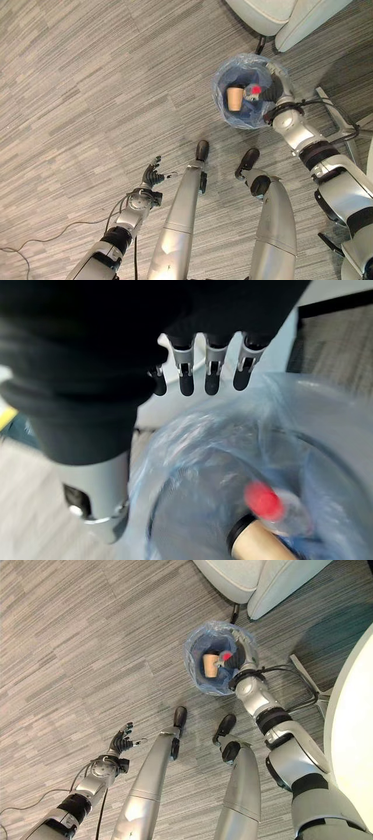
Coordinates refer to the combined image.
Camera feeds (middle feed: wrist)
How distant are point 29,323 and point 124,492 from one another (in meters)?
0.078

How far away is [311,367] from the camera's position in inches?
21.02

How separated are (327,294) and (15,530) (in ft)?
5.371

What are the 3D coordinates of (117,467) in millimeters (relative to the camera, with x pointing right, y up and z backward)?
(-28, -18, -83)

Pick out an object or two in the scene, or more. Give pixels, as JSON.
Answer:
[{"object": "blue plastic bag", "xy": [192, 444]}, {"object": "red cap", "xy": [263, 501]}]

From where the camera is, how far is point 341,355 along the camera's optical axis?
50.1 cm

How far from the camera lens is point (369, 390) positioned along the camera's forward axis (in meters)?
0.401

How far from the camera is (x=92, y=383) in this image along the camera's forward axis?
58 millimetres

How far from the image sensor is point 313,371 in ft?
1.710

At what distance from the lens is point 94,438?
6.8cm

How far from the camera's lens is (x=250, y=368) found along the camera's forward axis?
0.135 metres

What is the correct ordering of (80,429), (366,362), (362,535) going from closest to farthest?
1. (80,429)
2. (362,535)
3. (366,362)

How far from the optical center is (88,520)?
0.091m

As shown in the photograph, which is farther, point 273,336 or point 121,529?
point 121,529

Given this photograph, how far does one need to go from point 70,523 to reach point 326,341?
109.5 centimetres

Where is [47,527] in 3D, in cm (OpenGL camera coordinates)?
(-55.8, -42.5, -78.0)

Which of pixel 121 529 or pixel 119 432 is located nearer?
pixel 119 432
